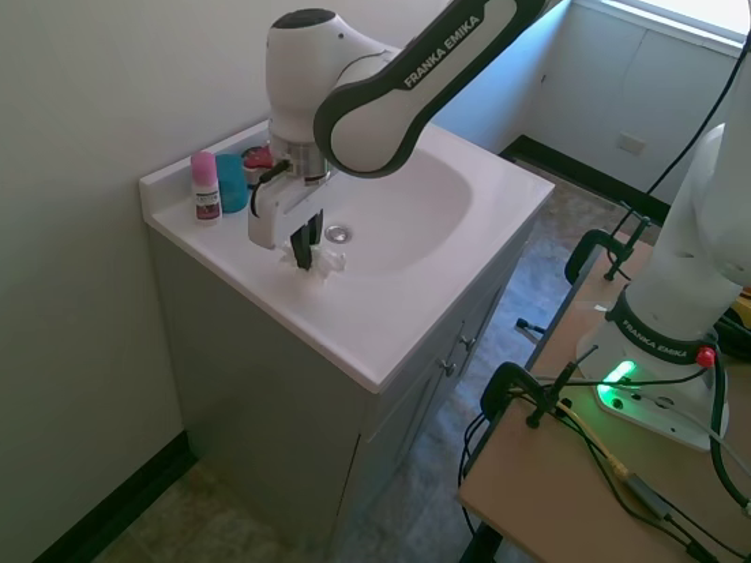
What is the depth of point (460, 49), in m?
0.474
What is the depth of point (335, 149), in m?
0.526
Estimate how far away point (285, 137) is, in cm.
62.4
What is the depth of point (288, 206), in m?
0.658
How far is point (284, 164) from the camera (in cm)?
64.3
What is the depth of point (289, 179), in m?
0.649
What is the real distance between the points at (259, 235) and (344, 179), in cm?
16.9
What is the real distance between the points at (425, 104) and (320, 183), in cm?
24.4
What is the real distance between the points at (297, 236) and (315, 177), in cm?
10.2
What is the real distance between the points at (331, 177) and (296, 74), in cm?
18.2
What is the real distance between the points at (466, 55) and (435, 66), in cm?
2.9
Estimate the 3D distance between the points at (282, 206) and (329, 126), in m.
0.153
